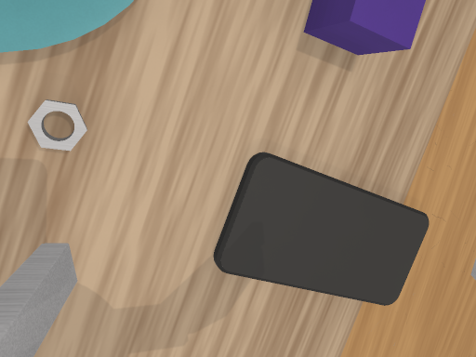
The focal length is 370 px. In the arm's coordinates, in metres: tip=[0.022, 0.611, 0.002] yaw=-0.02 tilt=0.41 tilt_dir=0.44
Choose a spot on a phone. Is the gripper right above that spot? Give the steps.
Phone: pixel (318, 233)
Where the gripper would land: (183, 176)
Error right in the picture ≈ 0.077 m
Error up in the picture ≈ -0.040 m
Picture right, in the arm's axes = (cos(yaw), sin(yaw)) = (cos(-0.02), sin(-0.02)) = (1.000, -0.020)
Picture up, in the arm's axes = (-sin(yaw), cos(yaw)) = (0.020, 1.000)
Move = error right * picture right + error up * picture up = 0.077 * (1.000, -0.020) + (-0.040) * (0.020, 1.000) = (0.076, -0.042) m
Goal = tip + move = (0.022, 0.611) + (0.076, -0.042) = (0.098, 0.569) m
Length of the move = sqrt(0.076^2 + (-0.042)^2) = 0.087 m
Lined up (within 0.02 m)? 0.087 >= 0.02, so no
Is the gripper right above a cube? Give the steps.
Cube: pixel (365, 24)
Where the gripper would land: (183, 176)
Error right in the picture ≈ 0.077 m
Error up in the picture ≈ 0.070 m
Picture right, in the arm's axes = (cos(yaw), sin(yaw)) = (cos(-0.02), sin(-0.02)) = (1.000, -0.020)
Picture up, in the arm's axes = (-sin(yaw), cos(yaw)) = (0.020, 1.000)
Move = error right * picture right + error up * picture up = 0.077 * (1.000, -0.020) + 0.070 * (0.020, 1.000) = (0.078, 0.068) m
Goal = tip + move = (0.022, 0.611) + (0.078, 0.068) = (0.100, 0.679) m
Length of the move = sqrt(0.078^2 + 0.068^2) = 0.103 m
Lined up (within 0.02 m)? 0.103 >= 0.02, so no
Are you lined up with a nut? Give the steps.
Nut: pixel (47, 138)
Where the gripper would land: (183, 176)
Error right in the picture ≈ -0.058 m
Error up in the picture ≈ 0.025 m
Picture right, in the arm's axes = (cos(yaw), sin(yaw)) = (cos(-0.02), sin(-0.02)) = (1.000, -0.020)
Picture up, in the arm's axes = (-sin(yaw), cos(yaw)) = (0.020, 1.000)
Move = error right * picture right + error up * picture up = -0.058 * (1.000, -0.020) + 0.025 * (0.020, 1.000) = (-0.058, 0.026) m
Goal = tip + move = (0.022, 0.611) + (-0.058, 0.026) = (-0.036, 0.637) m
Length of the move = sqrt((-0.058)^2 + 0.026^2) = 0.064 m
Lined up (within 0.02 m)? 0.064 >= 0.02, so no
